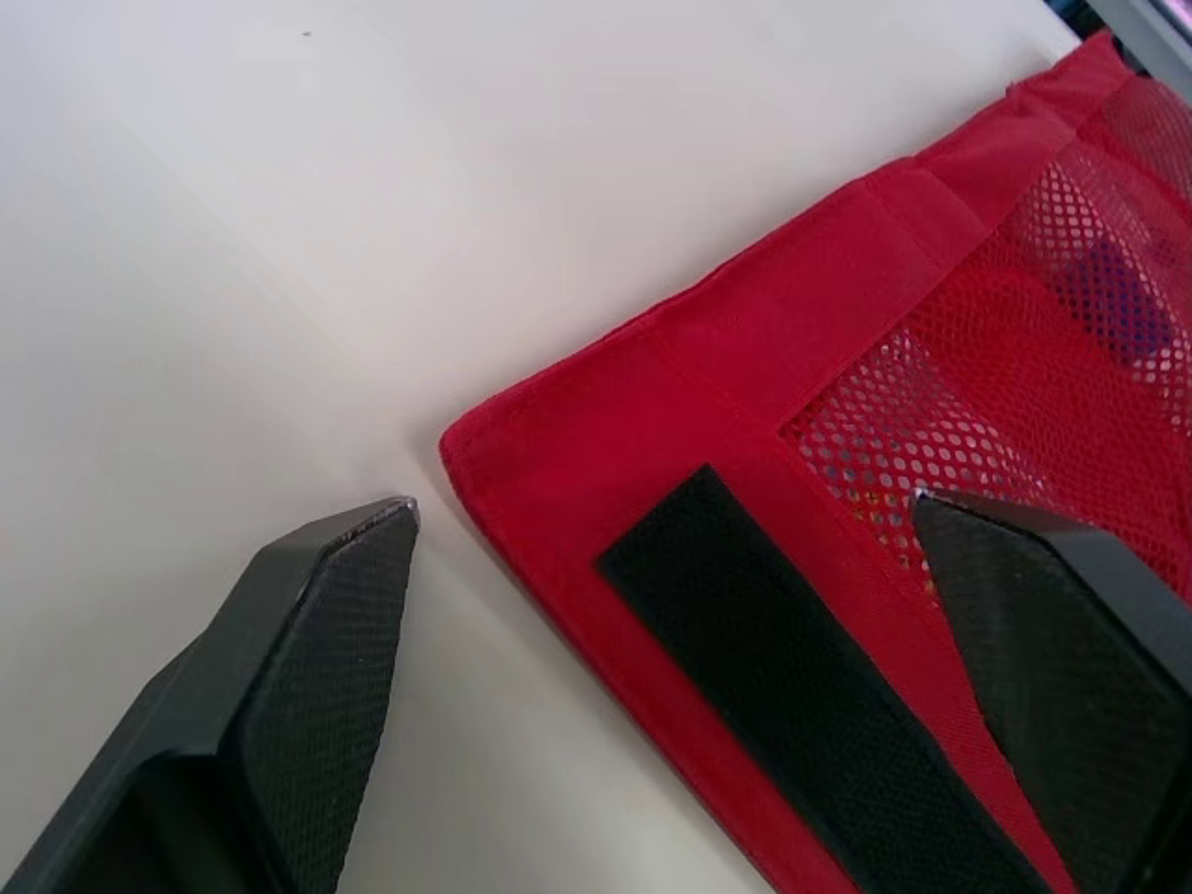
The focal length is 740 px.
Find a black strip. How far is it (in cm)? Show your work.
Position in the image: (809, 706)
Edges: (764, 768), (880, 674)
Apparent size = sqrt((880 - 764)^2 + (768 - 674)^2) = 149 px
True size: about 2.2 cm
Distance = focal length * true size / apparent size = 740 * 2.2 / 149 = 10.9 cm
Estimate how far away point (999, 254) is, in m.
0.185
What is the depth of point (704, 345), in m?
0.127
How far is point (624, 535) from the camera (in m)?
0.107
